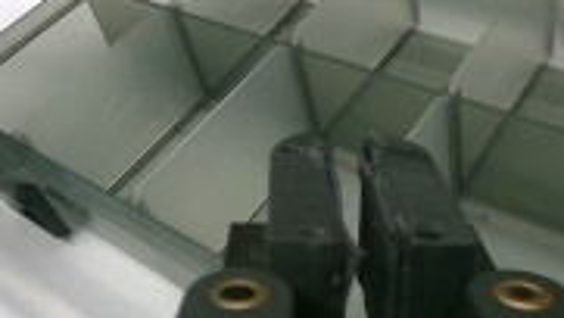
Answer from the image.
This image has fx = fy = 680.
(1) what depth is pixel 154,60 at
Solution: It's roughly 8.5 inches from the lens.
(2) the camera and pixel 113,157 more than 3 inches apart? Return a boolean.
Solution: true
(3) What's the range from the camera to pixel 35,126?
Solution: Around 7.5 inches.
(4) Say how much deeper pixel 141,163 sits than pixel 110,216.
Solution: Around 2.1 inches, I think.
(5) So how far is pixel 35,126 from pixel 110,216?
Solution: About 1.5 inches, straight-line.
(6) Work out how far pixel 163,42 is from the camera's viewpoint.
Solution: I'd estimate 8.5 inches.
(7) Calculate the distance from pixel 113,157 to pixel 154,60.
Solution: They're about 1.3 inches apart.
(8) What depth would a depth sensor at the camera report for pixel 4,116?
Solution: Looks like 8.2 inches.
